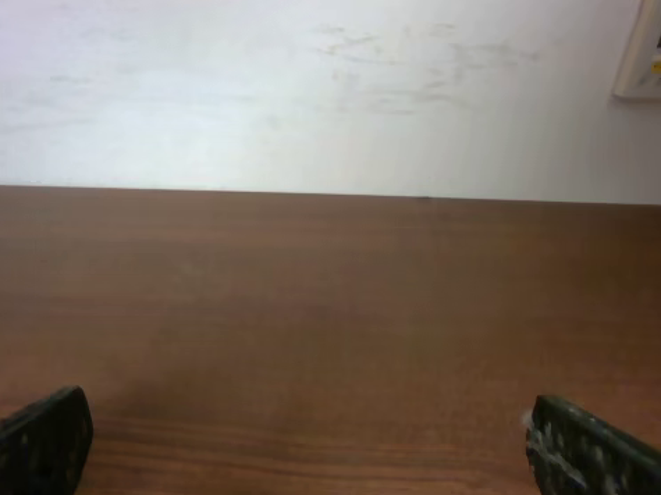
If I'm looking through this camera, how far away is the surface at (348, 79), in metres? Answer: about 0.555 m
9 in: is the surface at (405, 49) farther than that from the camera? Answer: yes
